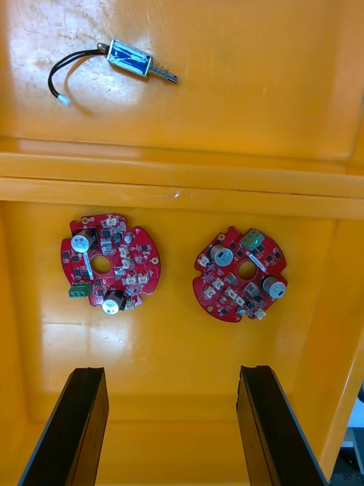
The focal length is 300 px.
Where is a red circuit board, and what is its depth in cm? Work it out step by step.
Location: (220, 292)
Edge pixels: (210, 313), (268, 236)
Size in pixels = √((268 − 210)² + (313 − 236)²) = 96 px
Real size ≈ 9.0 cm
Distance from the camera = focal length × real size / size in pixels = 300 × 9.0 / 96 = 28.1 cm
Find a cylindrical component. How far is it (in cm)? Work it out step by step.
Location: (273, 287)
Edge pixels: (263, 281), (283, 294)
Size in pixels = √((283 − 263)² + (294 − 281)²) = 24 px
Real size ≈ 2.1 cm
Distance from the camera = focal length × real size / size in pixels = 300 × 2.1 / 24 = 26.2 cm
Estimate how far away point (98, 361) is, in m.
0.312
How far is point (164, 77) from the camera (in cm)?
22.3
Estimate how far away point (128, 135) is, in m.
0.241
